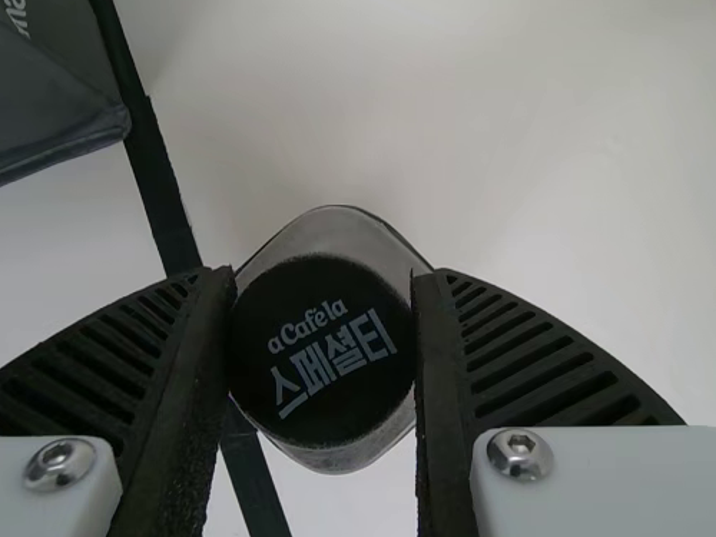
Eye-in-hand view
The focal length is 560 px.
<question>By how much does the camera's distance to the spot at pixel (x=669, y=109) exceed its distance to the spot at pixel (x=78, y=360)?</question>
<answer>The spot at pixel (x=669, y=109) is more remote from the camera than the spot at pixel (x=78, y=360) by 19.4 cm.</answer>
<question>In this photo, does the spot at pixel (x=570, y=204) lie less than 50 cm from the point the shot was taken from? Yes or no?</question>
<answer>Yes</answer>
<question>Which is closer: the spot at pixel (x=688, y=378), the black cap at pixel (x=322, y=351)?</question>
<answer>Of the spot at pixel (x=688, y=378) and the black cap at pixel (x=322, y=351), the shallower in depth is the black cap at pixel (x=322, y=351).</answer>
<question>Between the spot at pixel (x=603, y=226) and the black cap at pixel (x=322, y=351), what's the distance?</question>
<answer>Measured in 3D, the distance from the spot at pixel (x=603, y=226) to the black cap at pixel (x=322, y=351) is 21.9 cm.</answer>
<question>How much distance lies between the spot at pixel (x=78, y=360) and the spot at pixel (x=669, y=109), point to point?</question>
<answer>The straight-line distance between the spot at pixel (x=78, y=360) and the spot at pixel (x=669, y=109) is 29.9 cm.</answer>
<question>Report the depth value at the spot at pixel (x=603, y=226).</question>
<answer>The spot at pixel (x=603, y=226) lies at roughly 27.9 cm from the camera.</answer>
